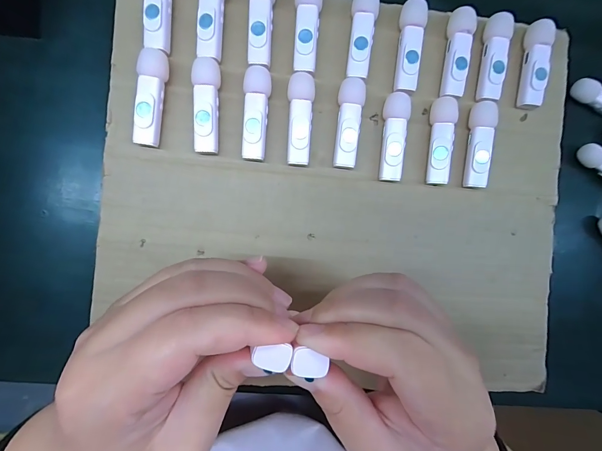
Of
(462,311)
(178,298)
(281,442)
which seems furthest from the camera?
(462,311)

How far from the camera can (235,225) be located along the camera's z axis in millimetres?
237

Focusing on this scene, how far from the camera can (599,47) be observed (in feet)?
1.04

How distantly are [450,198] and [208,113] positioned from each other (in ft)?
0.64

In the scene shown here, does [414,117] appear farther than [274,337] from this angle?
Yes

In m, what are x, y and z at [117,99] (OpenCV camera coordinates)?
(-0.131, -0.090, 0.228)

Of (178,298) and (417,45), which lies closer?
(178,298)

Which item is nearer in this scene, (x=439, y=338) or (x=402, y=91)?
(x=439, y=338)

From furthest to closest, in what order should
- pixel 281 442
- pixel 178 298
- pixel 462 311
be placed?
1. pixel 462 311
2. pixel 281 442
3. pixel 178 298

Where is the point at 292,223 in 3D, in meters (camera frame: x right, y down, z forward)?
(-0.006, -0.002, 0.242)

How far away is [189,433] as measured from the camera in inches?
5.09

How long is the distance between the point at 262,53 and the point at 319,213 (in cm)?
12.0

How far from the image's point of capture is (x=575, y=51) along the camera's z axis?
1.075 ft

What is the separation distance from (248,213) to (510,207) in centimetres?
20.9

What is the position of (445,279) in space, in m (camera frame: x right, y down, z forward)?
(0.113, 0.042, 0.251)

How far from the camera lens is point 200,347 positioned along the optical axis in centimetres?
11.1

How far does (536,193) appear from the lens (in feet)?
0.86

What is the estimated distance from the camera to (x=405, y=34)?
234 millimetres

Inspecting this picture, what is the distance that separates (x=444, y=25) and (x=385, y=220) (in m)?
0.16

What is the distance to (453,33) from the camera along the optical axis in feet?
0.79

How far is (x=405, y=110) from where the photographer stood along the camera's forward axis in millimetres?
235

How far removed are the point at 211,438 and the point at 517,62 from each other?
0.33m

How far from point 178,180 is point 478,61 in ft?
0.82
